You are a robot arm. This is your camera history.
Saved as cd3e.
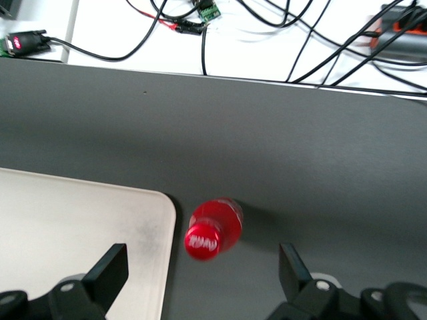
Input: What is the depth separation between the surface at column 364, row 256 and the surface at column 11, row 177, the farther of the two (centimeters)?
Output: Around 5.6 centimeters.
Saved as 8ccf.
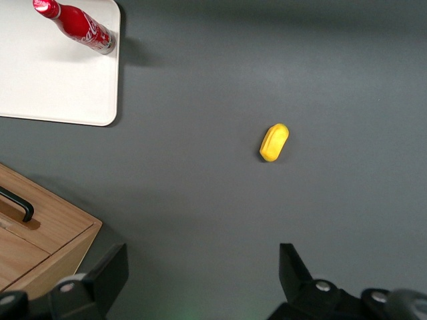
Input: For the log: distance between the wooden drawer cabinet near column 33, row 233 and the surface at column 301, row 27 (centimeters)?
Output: Around 66.4 centimeters.
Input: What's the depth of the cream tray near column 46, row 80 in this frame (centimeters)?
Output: Around 56.1 centimeters.
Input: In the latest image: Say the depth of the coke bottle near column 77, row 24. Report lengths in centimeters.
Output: Around 41.7 centimeters.
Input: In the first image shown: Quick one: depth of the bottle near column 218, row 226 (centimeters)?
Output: Around 19.9 centimeters.
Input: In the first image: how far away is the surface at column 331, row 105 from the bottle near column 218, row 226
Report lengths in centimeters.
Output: Around 26.6 centimeters.
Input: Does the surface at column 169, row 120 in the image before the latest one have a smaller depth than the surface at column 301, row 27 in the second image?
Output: Yes.
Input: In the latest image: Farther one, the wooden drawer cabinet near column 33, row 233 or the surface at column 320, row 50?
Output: The surface at column 320, row 50.
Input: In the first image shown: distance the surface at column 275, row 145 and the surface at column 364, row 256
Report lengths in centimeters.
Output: Around 19.1 centimeters.
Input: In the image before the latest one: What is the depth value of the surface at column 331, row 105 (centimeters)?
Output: Around 36.5 centimeters.
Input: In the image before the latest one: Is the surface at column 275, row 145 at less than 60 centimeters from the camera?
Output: Yes.
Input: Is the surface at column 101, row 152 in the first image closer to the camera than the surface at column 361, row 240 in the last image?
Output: Yes.
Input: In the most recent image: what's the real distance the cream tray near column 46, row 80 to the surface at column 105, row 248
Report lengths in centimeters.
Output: Around 41.0 centimeters.
